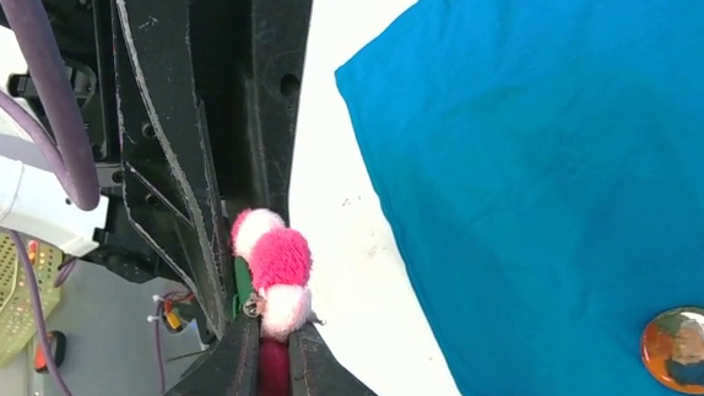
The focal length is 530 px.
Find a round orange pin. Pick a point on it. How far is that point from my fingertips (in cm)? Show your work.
Where the fingertips would meet: pixel (273, 326), depth ≈ 14.9 cm
Round orange pin: pixel (694, 345), depth ≈ 26.6 cm
Forward = object depth - fingertip depth = 26.6 - 14.9 = 11.7 cm
Right of the fingertips ≈ 21.0 cm
Down from the fingertips ≈ 2.4 cm
Straight-line distance = √(forward² + right² + down²) = √(11.7² + 21.0² + 2.4²) = 24.2 cm
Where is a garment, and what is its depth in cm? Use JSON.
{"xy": [579, 99], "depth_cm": 34.6}
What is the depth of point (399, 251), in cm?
42.7
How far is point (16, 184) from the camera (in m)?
0.458
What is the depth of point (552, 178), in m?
0.346
